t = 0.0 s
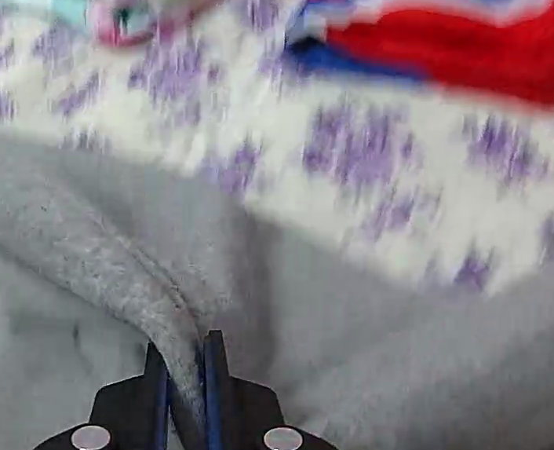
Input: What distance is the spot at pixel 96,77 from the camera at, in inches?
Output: About 14.1 inches
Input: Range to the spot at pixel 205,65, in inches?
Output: About 13.5 inches
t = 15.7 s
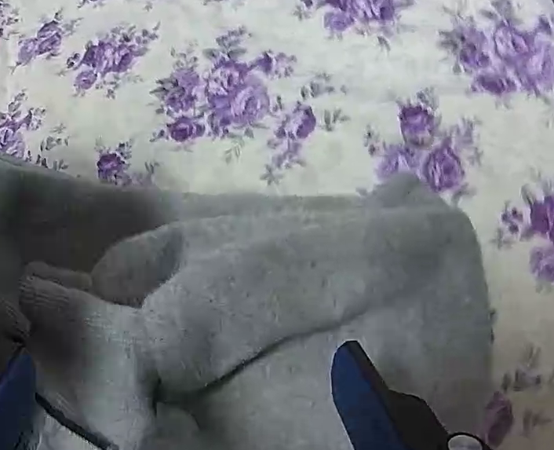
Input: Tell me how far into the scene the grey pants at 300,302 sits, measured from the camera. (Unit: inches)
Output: About 6.4 inches
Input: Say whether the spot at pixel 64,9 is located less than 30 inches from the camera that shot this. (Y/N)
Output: Y
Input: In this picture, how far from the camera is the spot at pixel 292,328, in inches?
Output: About 6.4 inches
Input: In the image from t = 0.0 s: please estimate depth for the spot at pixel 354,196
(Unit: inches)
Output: About 10.7 inches
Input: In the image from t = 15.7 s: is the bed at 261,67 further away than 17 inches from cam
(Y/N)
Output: N
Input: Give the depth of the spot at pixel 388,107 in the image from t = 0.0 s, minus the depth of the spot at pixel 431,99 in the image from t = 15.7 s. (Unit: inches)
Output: 3.2 inches
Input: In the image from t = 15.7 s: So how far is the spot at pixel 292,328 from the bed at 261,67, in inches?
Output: About 5.6 inches
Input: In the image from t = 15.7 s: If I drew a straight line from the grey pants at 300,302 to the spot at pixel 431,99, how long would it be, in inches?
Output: About 4.7 inches
